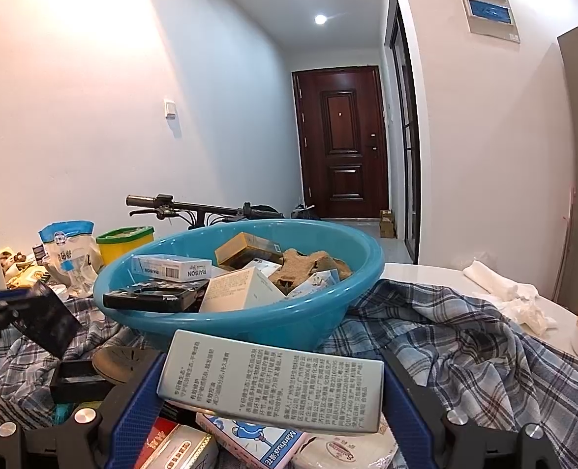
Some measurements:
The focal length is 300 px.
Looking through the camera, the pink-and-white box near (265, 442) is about 168 mm away.
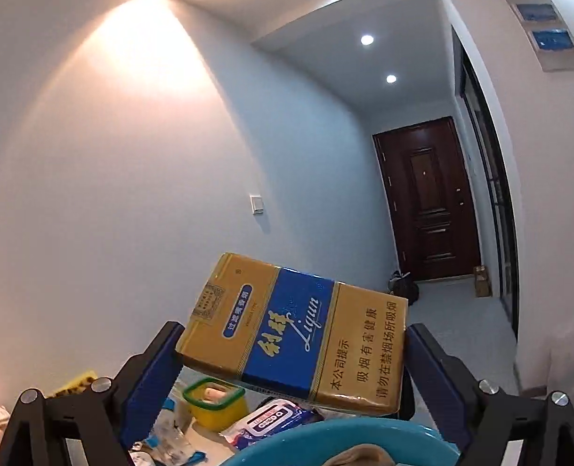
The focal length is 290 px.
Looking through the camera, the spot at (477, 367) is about 1459 mm away.
